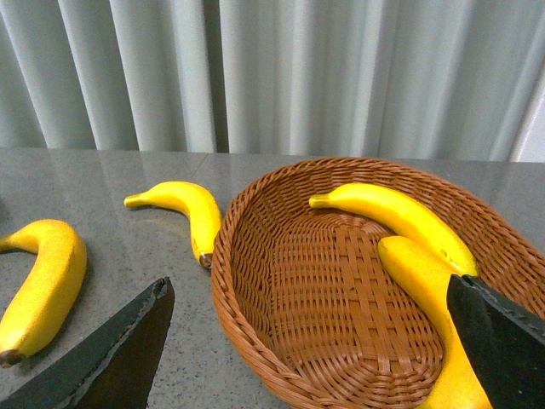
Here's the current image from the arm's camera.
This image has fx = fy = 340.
- sideways move to the banana basket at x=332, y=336 (cm): 4 to the right
- forward TCP travel left to the thick banana at x=394, y=209 (cm): 24
- fingertip plane to the banana basket (cm): 10
